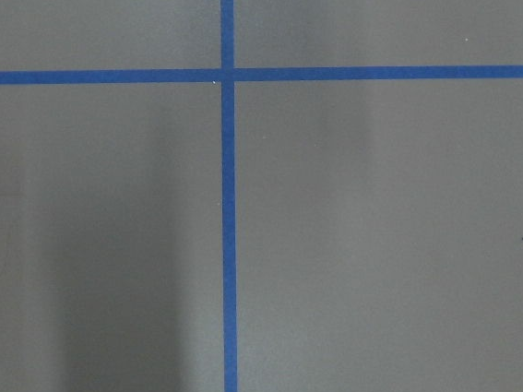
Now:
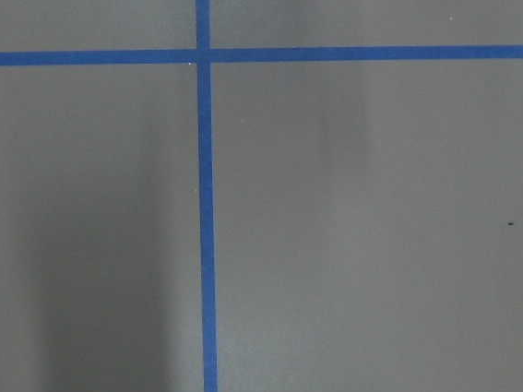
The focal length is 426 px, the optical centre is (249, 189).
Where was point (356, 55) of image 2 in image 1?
[374, 75]
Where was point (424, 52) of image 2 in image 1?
[440, 72]
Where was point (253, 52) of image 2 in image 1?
[275, 71]
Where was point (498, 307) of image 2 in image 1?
[513, 321]
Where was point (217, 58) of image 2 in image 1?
[241, 77]
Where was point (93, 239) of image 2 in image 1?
[120, 249]
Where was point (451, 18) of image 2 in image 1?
[466, 40]
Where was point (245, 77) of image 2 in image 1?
[267, 95]
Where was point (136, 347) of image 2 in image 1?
[160, 354]
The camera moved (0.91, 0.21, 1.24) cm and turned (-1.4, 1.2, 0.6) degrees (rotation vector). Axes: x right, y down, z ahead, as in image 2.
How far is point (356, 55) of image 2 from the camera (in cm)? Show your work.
Match in image 1: (374, 75)
Lens distortion: small
With the camera's turn undone = (374, 75) rotated by (1.4, -1.2, -0.6) degrees = (364, 63)
Parallax in x = 364 - 356 = 8 px, too small to triangulate
Depth by eye: about 31.6 cm
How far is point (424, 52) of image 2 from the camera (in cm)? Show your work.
Match in image 1: (440, 72)
Lens distortion: small
With the camera's turn undone = (440, 72) rotated by (1.4, -1.2, -0.6) degrees = (429, 60)
Parallax in y = 60 - 52 = 8 px, too small to triangulate
Depth by eye: about 31.8 cm
